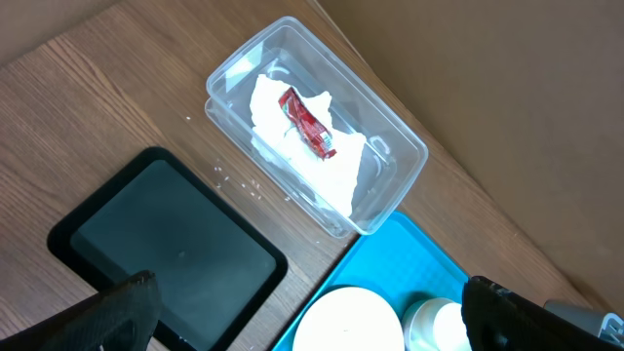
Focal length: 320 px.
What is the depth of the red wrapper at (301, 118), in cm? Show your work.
Physical span ≈ 13.4 cm
Opposite edges: (282, 95), (332, 155)
Apparent span = √((332 - 282)² + (155 - 95)²) = 78 px
Depth = focal length · physical span / apparent span = 320 · 13.4 / 78 = 55.0 cm
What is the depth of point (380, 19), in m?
0.550
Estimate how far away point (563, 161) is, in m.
0.489
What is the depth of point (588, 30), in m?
0.359
